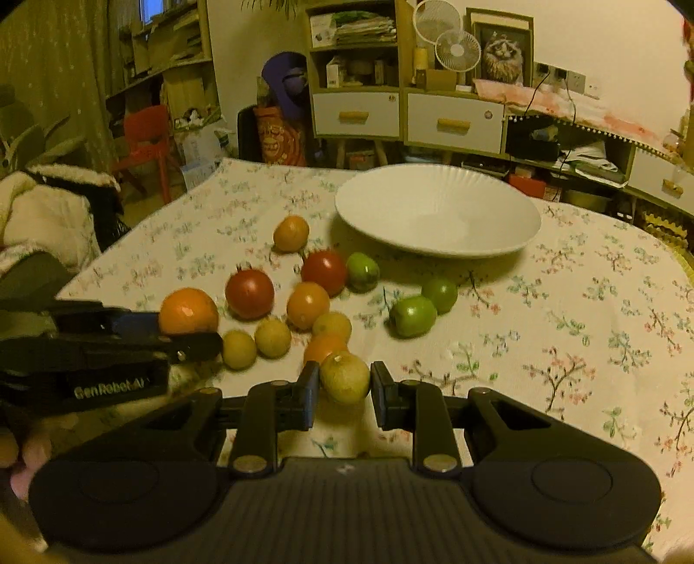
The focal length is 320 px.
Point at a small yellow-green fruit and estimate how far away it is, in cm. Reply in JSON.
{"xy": [345, 377], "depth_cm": 13.1}
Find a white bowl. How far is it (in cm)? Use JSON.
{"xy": [438, 210], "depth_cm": 35.2}
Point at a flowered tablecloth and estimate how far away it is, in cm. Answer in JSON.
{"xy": [586, 330], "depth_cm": 20.2}
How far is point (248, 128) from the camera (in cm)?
134.0
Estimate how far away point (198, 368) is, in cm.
21.2
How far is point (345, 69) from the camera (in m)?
1.105
